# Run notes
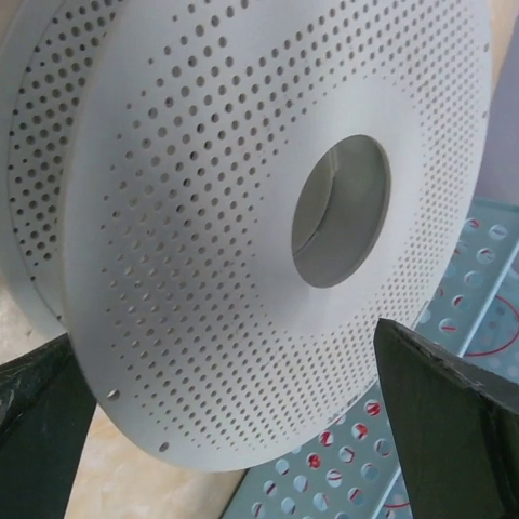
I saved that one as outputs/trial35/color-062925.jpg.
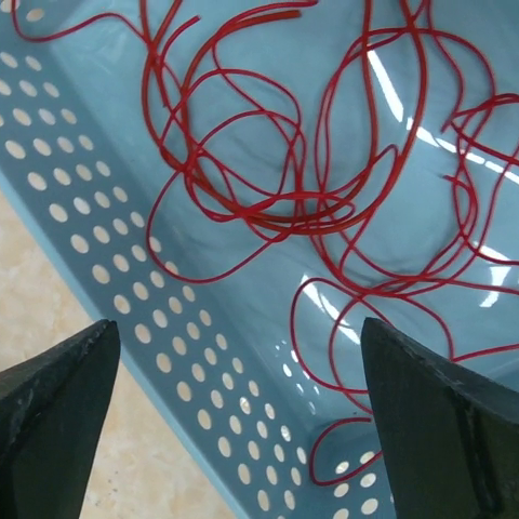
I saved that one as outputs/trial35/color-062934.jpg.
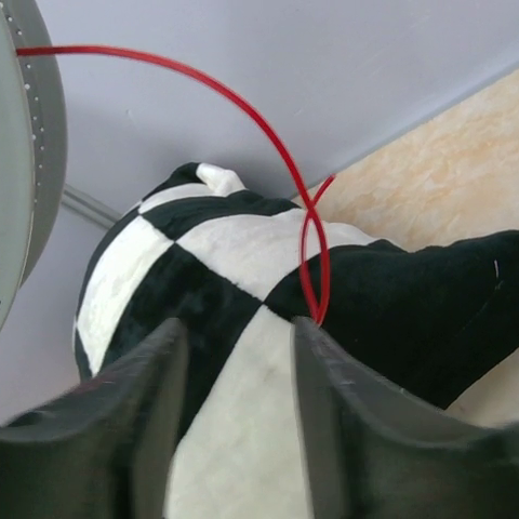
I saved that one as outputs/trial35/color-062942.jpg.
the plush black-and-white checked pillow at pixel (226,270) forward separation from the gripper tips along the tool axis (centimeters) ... 15
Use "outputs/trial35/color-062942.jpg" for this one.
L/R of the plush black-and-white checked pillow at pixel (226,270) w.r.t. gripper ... left
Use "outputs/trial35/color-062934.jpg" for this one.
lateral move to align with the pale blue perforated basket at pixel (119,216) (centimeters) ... left 6
